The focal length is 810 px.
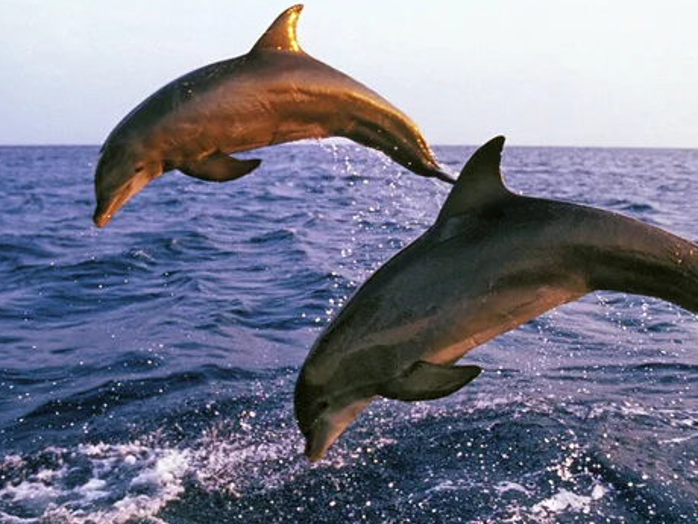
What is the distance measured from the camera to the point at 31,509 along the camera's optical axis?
266 inches

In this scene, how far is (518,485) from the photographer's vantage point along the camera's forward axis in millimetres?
6950

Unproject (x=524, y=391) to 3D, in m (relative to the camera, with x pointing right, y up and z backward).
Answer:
(2.02, -1.48, -9.32)

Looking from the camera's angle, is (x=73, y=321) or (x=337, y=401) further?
(x=73, y=321)

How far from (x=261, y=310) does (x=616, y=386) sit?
19.7 feet

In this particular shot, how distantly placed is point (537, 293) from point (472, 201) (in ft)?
1.88

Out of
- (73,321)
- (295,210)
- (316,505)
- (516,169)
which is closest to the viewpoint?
(316,505)

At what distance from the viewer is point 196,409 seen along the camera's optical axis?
8974mm

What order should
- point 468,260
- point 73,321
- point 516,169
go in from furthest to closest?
point 516,169 → point 73,321 → point 468,260

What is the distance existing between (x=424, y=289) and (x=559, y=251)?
0.69 meters

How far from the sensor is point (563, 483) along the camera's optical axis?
6.98 metres

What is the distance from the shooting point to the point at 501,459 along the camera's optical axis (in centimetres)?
746

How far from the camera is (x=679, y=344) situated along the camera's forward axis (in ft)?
37.0

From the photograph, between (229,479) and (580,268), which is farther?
(229,479)

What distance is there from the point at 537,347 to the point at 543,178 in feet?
120

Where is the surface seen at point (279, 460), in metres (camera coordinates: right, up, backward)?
(-0.65, -1.87, -7.63)

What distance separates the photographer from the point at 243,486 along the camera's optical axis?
23.2 ft

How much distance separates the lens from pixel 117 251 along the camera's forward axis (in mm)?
19276

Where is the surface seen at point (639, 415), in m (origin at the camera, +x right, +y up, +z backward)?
(3.07, -1.62, -8.54)

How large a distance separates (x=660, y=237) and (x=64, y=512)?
521 centimetres

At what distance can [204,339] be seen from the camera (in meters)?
11.7

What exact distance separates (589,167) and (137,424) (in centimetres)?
6375
